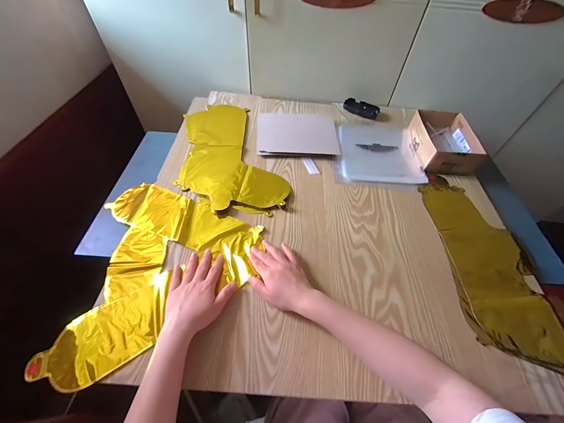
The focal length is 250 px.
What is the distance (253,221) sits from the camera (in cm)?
55.1

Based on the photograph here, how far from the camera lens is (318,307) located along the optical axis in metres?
0.40

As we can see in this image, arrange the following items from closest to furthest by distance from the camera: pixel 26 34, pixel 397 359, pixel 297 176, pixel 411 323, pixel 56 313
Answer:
pixel 397 359
pixel 411 323
pixel 297 176
pixel 26 34
pixel 56 313

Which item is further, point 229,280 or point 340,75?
point 340,75

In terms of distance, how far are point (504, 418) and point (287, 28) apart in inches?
34.63

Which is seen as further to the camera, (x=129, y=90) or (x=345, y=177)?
(x=129, y=90)

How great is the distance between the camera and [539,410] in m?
0.37

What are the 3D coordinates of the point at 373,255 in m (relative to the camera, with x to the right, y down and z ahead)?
(0.185, 0.090, 0.515)

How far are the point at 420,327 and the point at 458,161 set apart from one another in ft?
1.43

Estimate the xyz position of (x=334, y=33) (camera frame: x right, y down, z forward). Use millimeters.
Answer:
(153, -521, 742)

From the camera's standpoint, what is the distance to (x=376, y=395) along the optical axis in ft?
1.22

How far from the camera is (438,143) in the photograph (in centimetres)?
72.8

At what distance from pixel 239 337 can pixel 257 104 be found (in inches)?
27.34

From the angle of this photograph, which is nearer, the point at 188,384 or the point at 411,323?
the point at 188,384

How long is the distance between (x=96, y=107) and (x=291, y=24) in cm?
82.2

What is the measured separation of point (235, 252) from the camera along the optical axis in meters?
0.50

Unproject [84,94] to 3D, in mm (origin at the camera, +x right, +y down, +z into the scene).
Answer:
(-750, -443, 962)

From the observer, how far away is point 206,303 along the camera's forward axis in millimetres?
408

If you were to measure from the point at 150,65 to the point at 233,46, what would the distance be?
30.5 cm

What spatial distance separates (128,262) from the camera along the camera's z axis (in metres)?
0.47

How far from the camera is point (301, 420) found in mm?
435

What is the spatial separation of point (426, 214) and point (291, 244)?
0.33m

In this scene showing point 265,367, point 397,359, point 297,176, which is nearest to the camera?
point 397,359
